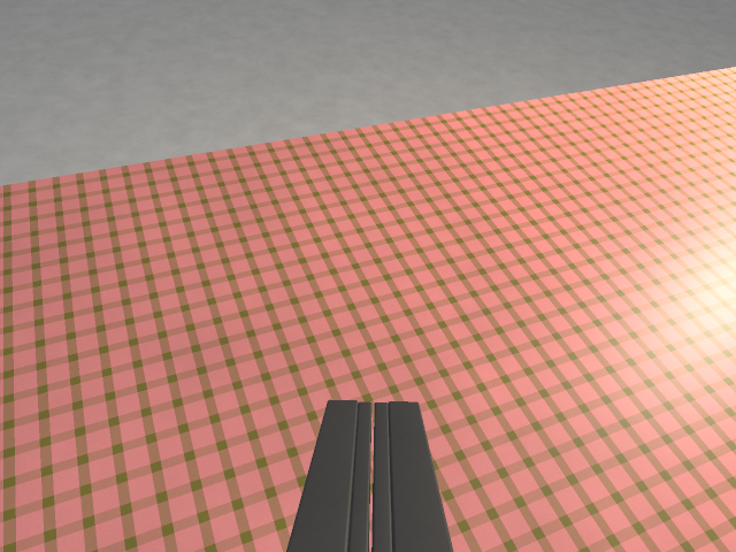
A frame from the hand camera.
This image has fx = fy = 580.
> distance from camera to the surface at 391,383? I need it in meters. Tell me briefly.
Approximately 0.25m.
> distance from camera to the surface at 75,465? I need it in meters. Tell me briefly.
Approximately 0.22m.
> distance from camera to the surface at 71,460? I need it in meters. Tell me briefly.
Approximately 0.22m.
> distance from camera to the surface at 644,497? I need it in meters. Tell me briefly.
Approximately 0.23m.
> distance from camera to the surface at 132,73? I need it in meters. Tell me briefly.
Approximately 1.85m.
